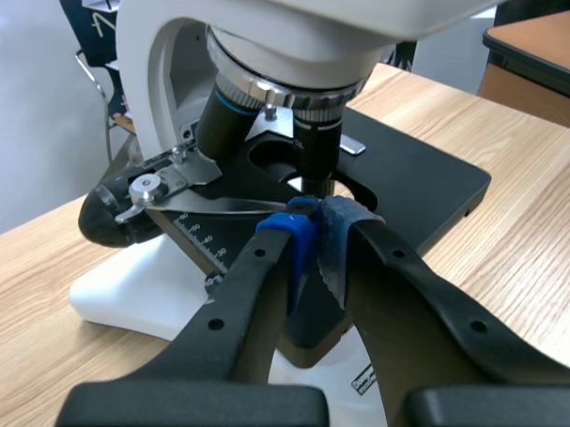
In camera coordinates, the metal slide clip @ (176, 177) has a depth of 18.7 centimetres.
Out of the spot at (329, 381) and the spot at (88, 352), closest to the camera is the spot at (329, 381).
Of the spot at (336, 295) and the spot at (333, 175), the one with the larger depth is the spot at (333, 175).
The camera sees the spot at (444, 368) at a depth of 6.9 centimetres.
Looking at the spot at (469, 248) and the spot at (168, 144), the one further back is the spot at (469, 248).
